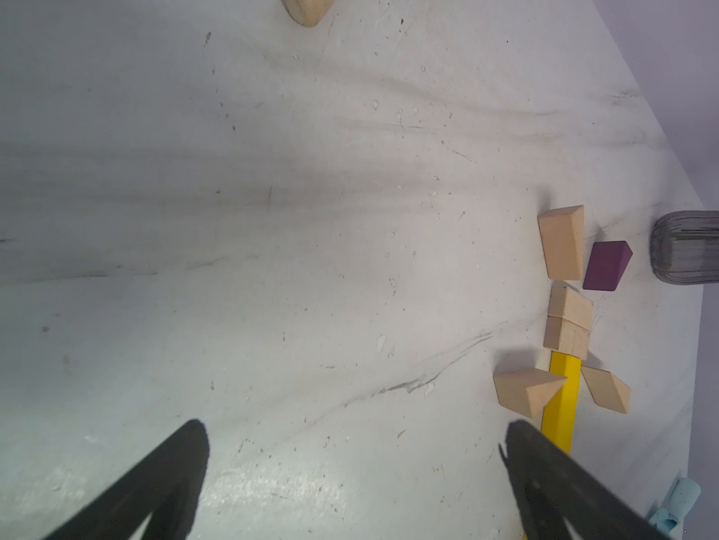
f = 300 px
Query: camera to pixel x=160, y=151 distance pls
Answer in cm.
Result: 13.3 centimetres
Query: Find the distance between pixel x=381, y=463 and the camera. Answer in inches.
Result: 7.7 inches
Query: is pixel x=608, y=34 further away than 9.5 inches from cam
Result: yes
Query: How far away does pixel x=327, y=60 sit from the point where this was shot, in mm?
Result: 175 millimetres
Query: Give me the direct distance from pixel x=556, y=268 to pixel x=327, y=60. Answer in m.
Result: 0.263 metres
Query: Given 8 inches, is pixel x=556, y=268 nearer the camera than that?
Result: no
